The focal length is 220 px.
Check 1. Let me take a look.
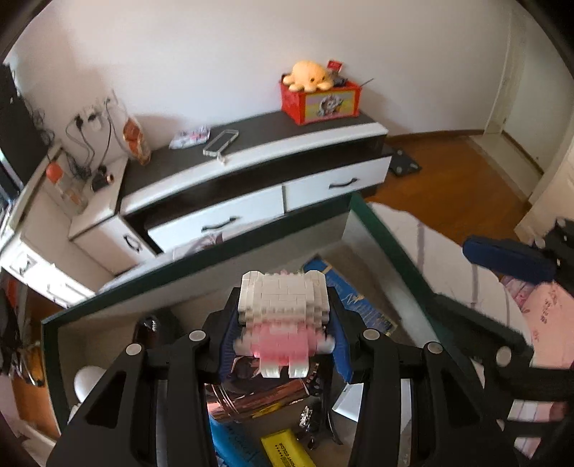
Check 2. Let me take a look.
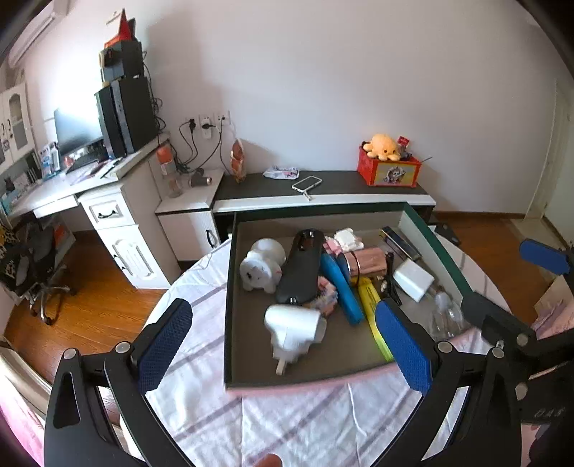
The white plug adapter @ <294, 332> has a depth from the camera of nineteen centimetres.
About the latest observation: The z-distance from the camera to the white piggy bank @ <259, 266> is twenty-four centimetres.
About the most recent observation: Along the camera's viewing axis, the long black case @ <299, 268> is twenty-six centimetres out.
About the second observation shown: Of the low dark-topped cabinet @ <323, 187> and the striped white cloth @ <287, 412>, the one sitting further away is the low dark-topped cabinet.
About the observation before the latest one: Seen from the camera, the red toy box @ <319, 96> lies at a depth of seventy-seven centimetres.
